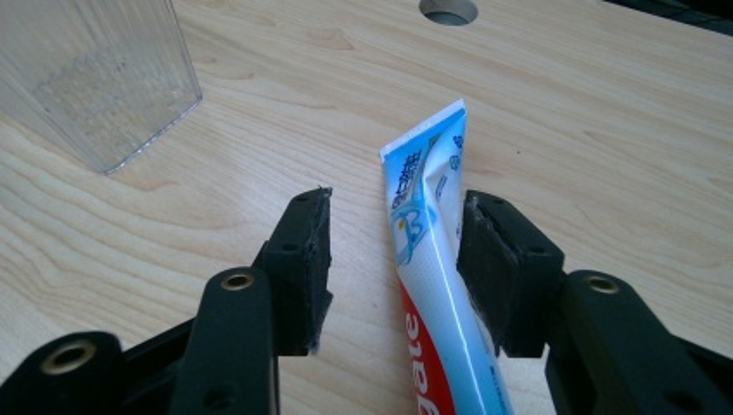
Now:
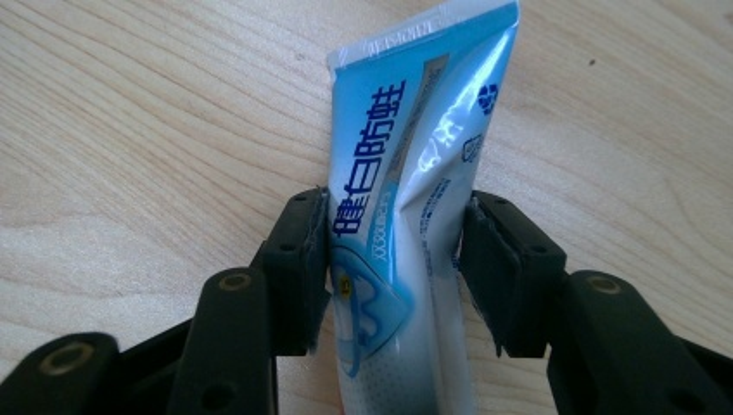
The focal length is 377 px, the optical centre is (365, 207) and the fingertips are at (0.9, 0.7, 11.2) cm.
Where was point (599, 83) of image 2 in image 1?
[524, 161]
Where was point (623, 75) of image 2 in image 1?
[536, 157]
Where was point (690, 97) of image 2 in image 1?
[576, 166]
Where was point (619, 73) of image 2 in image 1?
[534, 156]
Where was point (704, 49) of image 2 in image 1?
[577, 145]
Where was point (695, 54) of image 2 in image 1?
[573, 148]
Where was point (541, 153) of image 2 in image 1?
[500, 193]
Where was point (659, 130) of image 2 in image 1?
[563, 181]
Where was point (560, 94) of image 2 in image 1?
[504, 166]
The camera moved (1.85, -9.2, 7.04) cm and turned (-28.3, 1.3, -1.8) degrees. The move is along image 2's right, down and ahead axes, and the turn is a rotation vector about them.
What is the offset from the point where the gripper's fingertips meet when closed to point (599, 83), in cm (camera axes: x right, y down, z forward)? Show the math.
Match in image 1: (524, 161)
Lens distortion: small
Without the rotation = (524, 161) rotated by (28.3, -1.3, 1.8) degrees = (551, -51)
Shift in y = -51 - 83 = -134 px
Pixels from centre = -51 - 207 = -258 px
Depth = (focal length × move down - pixels from centre × move ahead) / shift = (377 × (-9.2) - (-258) × 7.04) / (-134) = (-3468.4 - (-1816.32)) / (-134) = -1652.08 / (-134) = 12.3 cm
Right of the camera = (x - centre x) × depth / focal length = (599 - 365) × 12.3 / 377 = 7.6 cm
Down from the camera = (y - centre y) × depth / focal length = (83 - 207) × 12.3 / 377 = -4.0 cm
From the fingertips = (right, down, depth) - fingertips = (7.6, -4.0, 12.3) - (0.9, 0.7, 11.2) = (6.7, -4.7, 1.1) cm
Would closing now pinch that exact spot? no
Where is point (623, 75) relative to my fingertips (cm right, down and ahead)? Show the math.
Match in image 1: (536, 157)
Lens distortion: small
Without the rotation = (536, 157) rotated by (28.3, -1.3, 1.8) degrees = (566, -56)
Shift in y = -56 - 75 = -131 px
Pixels from centre = -56 - 207 = -263 px
Depth = (focal length × move down - pixels from centre × move ahead) / shift = (377 × (-9.2) - (-263) × 7.04) / (-131) = (-3468.4 - (-1851.52)) / (-131) = -1616.88 / (-131) = 12.3 cm
Right of the camera = (x - centre x) × depth / focal length = (623 - 365) × 12.3 / 377 = 8.4 cm
Down from the camera = (y - centre y) × depth / focal length = (75 - 207) × 12.3 / 377 = -4.3 cm
From the fingertips = (right, down, depth) - fingertips = (8.4, -4.3, 12.3) - (0.9, 0.7, 11.2) = (7.5, -5.0, 1.1) cm
Would closing now pinch that exact spot? no
